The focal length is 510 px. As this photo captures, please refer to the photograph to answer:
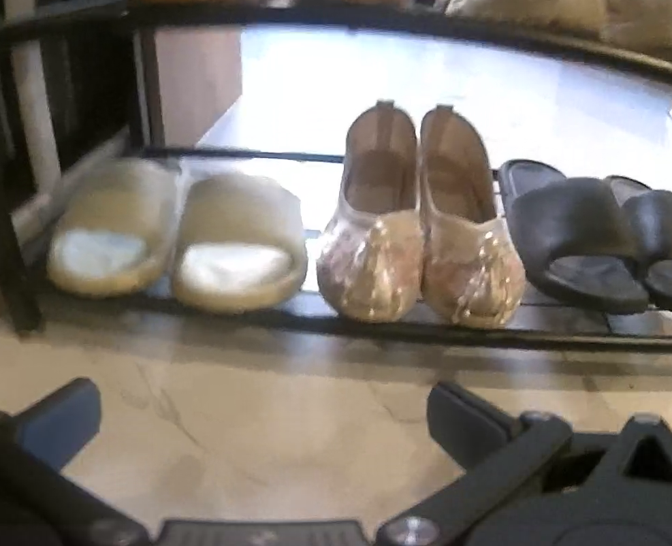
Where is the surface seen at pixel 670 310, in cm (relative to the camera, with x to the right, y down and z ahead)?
(31.3, 3.6, 39.3)

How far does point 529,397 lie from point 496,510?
1.096 feet

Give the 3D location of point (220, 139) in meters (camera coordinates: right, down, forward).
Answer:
(-0.193, -0.227, 0.823)

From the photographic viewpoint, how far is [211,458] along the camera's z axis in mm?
305

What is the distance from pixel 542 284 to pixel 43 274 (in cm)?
41.6

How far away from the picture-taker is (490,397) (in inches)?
14.56

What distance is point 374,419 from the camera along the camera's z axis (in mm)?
347

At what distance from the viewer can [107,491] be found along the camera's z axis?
10.64 inches

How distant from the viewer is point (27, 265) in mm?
362

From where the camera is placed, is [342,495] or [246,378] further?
[246,378]

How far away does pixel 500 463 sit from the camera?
0.08 meters

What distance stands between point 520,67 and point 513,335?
1.81m

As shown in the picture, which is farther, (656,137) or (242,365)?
(656,137)

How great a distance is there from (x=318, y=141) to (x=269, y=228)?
505 mm

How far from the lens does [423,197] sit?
41.4cm

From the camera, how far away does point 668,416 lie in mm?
350

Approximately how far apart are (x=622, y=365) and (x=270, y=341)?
0.32m

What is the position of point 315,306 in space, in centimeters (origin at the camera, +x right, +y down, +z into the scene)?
(-1.5, 2.4, 36.7)

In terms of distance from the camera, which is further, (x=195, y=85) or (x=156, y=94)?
(x=195, y=85)

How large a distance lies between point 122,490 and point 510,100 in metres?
1.31

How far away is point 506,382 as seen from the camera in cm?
38.4

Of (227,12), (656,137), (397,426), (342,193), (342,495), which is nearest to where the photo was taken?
(227,12)

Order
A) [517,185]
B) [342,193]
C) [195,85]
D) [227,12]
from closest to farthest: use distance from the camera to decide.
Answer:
[227,12] < [342,193] < [517,185] < [195,85]
